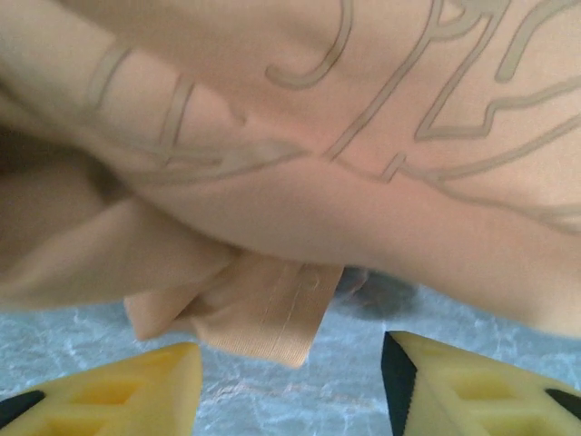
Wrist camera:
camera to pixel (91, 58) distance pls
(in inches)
2.5 in
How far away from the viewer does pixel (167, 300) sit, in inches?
3.6 in
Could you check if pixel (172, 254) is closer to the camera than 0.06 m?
No
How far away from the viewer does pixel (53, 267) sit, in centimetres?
7.7 cm
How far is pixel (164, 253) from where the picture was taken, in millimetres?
83 mm
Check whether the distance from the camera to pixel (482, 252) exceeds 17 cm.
No
